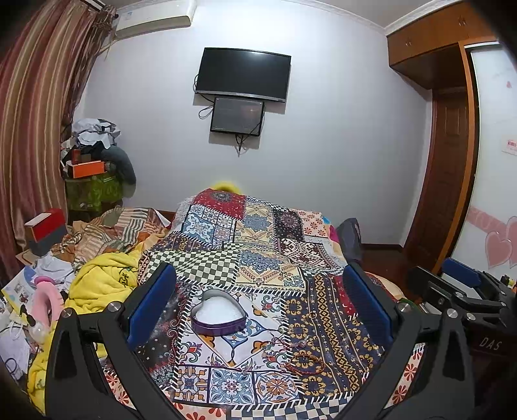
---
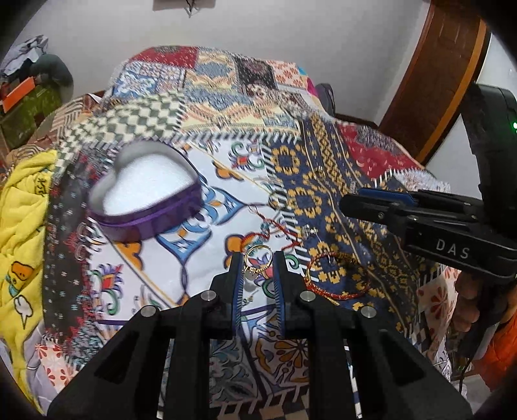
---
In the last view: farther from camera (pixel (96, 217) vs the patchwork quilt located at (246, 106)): the patchwork quilt located at (246, 106)
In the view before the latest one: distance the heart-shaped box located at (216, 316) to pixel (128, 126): 5.9 ft
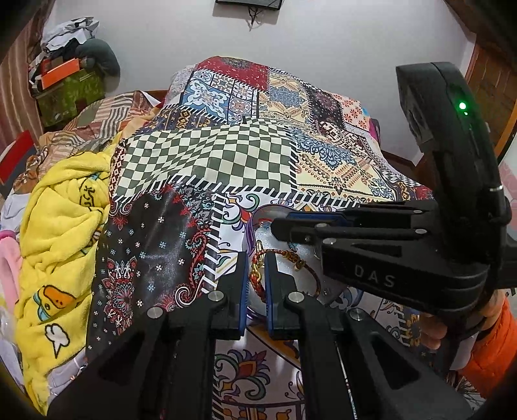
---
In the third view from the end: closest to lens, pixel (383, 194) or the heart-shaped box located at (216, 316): the heart-shaped box located at (216, 316)
